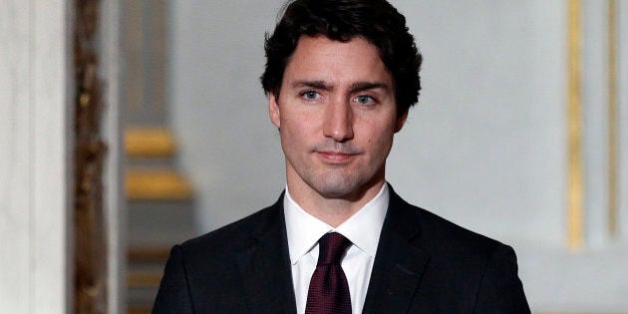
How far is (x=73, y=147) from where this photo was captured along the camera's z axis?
5.31 meters

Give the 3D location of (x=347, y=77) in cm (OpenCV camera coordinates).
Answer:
(4, -11, 375)

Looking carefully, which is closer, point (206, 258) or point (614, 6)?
point (206, 258)

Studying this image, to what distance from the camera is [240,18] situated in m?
10.3

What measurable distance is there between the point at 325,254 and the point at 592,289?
600cm

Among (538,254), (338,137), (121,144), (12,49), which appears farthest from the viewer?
(538,254)

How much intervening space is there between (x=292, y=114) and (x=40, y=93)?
1.36 meters

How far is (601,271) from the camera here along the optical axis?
973cm

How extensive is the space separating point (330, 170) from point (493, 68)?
6.50 metres

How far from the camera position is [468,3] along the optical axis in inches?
408

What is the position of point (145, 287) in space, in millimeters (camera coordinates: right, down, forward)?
(-607, 469, 10180)

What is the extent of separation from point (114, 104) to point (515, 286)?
2.44m

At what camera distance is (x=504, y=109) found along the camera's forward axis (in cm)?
1020

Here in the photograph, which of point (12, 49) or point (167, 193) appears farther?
point (167, 193)

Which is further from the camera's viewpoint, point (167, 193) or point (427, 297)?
point (167, 193)

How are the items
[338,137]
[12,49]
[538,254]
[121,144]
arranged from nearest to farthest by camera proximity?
[338,137] → [12,49] → [121,144] → [538,254]

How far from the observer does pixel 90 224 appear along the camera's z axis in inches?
230

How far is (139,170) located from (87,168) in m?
4.56

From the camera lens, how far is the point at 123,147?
6.36 m

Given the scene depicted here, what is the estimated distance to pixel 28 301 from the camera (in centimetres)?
502

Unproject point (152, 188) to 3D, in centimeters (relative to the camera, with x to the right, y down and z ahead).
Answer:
(-59, 12, 1039)

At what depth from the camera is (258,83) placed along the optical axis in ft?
33.4

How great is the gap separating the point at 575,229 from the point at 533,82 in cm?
60
